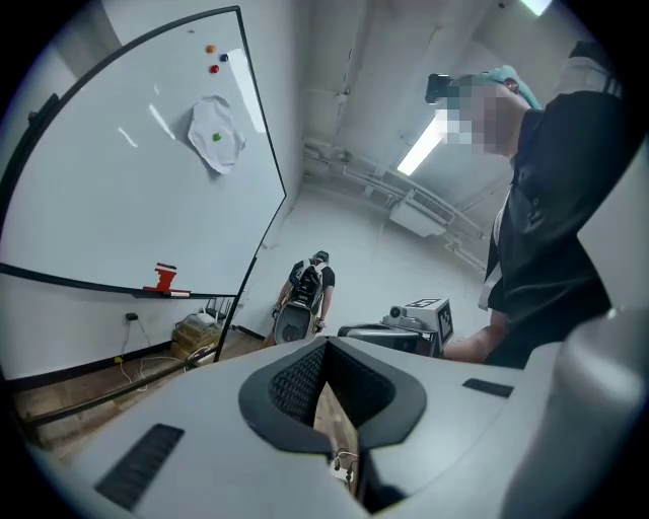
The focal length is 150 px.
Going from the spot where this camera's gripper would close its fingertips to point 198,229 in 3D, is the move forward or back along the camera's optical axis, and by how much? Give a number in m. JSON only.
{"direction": "forward", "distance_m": 0.412}

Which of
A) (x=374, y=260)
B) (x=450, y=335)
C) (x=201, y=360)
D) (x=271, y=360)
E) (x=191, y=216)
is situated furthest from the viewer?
(x=374, y=260)

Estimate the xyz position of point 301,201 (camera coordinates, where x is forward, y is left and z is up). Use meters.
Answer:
(2.838, 0.437, 1.162)

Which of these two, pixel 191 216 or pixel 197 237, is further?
pixel 197 237

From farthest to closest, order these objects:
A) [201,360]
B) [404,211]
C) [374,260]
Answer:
[374,260]
[404,211]
[201,360]

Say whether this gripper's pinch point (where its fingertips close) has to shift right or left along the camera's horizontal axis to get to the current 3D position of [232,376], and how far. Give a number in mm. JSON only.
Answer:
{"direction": "left", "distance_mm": 48}

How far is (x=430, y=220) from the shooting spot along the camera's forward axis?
2323 mm

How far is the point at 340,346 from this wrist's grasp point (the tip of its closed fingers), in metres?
0.017

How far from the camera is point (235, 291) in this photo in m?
1.017

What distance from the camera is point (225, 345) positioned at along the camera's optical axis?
1.770m

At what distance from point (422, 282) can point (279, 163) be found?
129.58 inches

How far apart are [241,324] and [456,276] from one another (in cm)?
474.1

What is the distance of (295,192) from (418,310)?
288.2cm

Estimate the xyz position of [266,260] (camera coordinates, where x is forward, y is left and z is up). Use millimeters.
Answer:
(2656, 1046, 14)

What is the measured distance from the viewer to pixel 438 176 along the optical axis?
1.819m

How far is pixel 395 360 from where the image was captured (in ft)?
0.222

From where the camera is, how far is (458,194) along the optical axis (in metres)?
1.901

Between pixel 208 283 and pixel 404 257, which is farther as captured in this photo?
pixel 404 257

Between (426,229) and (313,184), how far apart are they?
2.386 metres

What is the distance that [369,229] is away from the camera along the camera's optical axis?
2888 millimetres

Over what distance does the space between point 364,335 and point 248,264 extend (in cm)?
111.3

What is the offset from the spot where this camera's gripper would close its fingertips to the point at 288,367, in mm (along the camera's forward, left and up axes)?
(-44, 26, 0)

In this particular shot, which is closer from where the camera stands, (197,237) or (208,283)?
(197,237)

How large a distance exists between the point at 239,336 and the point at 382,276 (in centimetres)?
279.6

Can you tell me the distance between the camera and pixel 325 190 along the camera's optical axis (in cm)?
290.1

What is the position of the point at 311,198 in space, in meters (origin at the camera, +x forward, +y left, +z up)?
(2.862, 0.242, 1.232)

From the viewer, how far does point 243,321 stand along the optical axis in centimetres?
249.2
